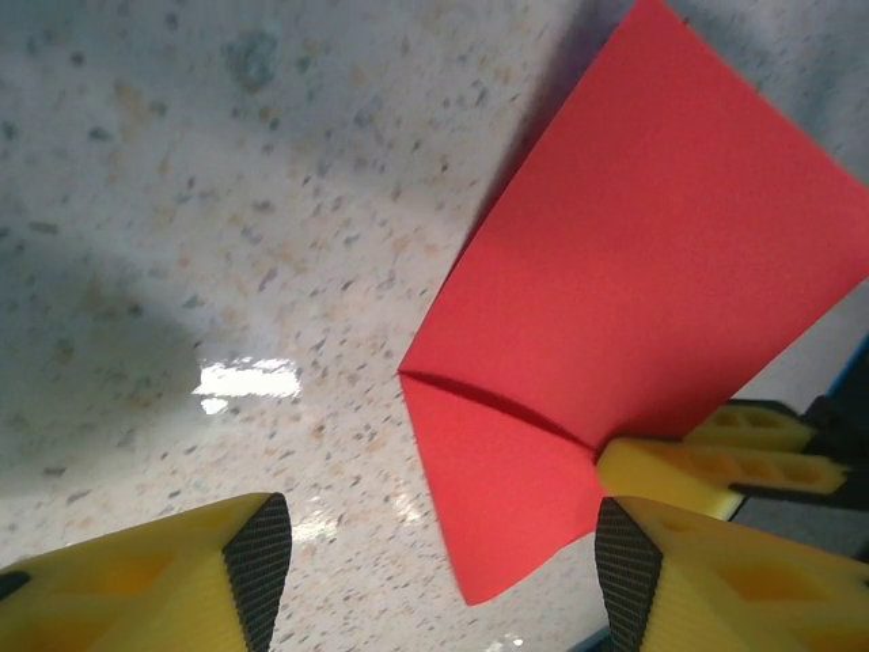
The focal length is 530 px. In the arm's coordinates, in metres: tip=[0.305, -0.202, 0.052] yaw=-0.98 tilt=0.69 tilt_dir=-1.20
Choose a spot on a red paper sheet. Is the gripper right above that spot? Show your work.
Red paper sheet: pixel (674, 231)
Going straight down, the gripper lands at: (326, 392)
Gap right in the image ≈ 0.091 m
Gap up in the image ≈ 0.022 m
Image right, in the arm's axes = (cos(yaw), sin(yaw)) = (cos(-0.98), sin(-0.98)) = (0.557, -0.830)
Image up, in the arm's axes = (-sin(yaw), cos(yaw)) = (0.830, 0.557)
Move = gap right * image right + gap up * image up = 0.091 * (0.557, -0.830) + 0.022 * (0.830, 0.557) = (0.069, -0.063) m
Target = tip + move = (0.305, -0.202) + (0.069, -0.063) = (0.374, -0.265) m
Length of the move = sqrt(0.069^2 + (-0.063)^2) = 0.093 m
Lined up (within 0.02 m)? 0.093 >= 0.02, so no
